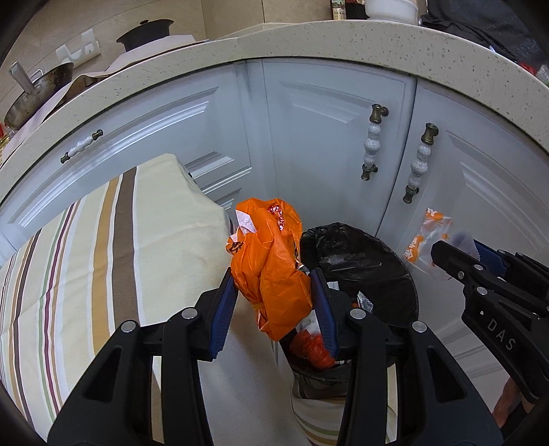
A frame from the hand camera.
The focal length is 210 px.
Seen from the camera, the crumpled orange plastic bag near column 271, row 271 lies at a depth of 96mm.
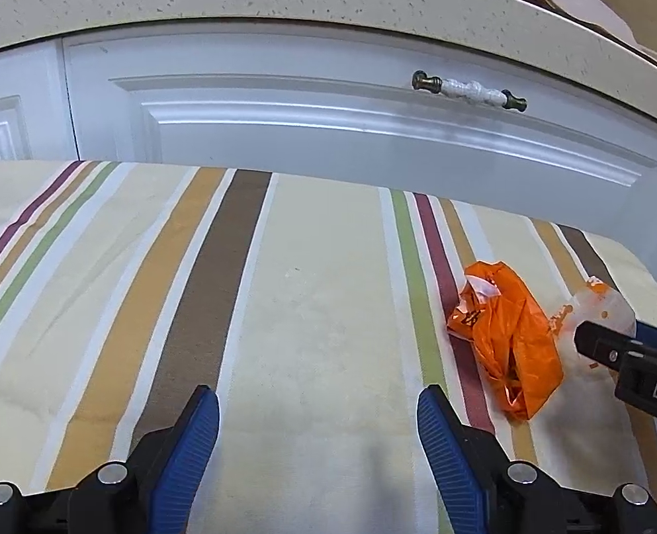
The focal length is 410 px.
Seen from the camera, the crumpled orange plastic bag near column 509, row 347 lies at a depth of 168mm.
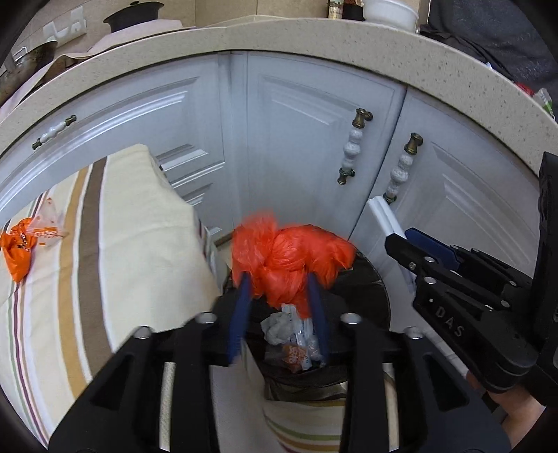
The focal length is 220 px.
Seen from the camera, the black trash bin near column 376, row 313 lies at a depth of 319mm.
